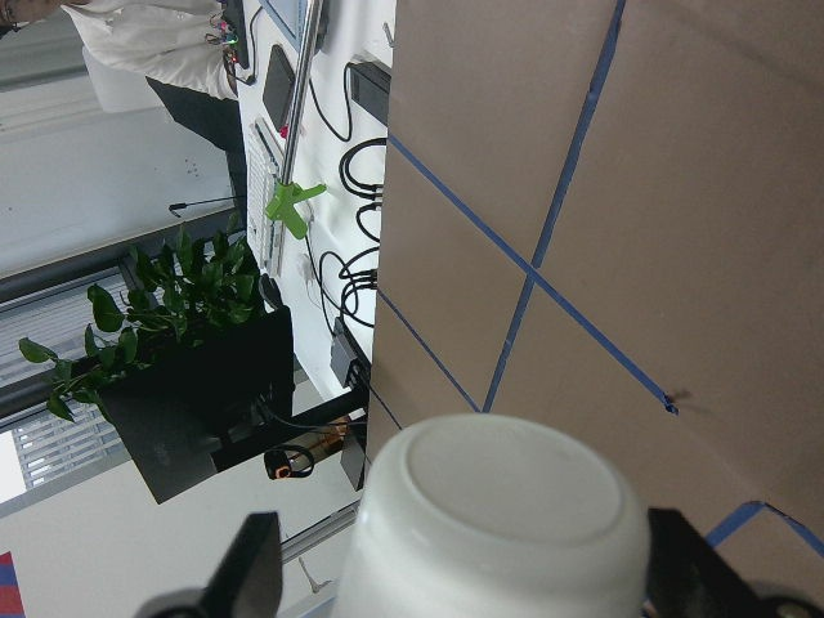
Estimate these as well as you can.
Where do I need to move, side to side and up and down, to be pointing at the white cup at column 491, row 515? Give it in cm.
right 0.3cm, then up 2.5cm
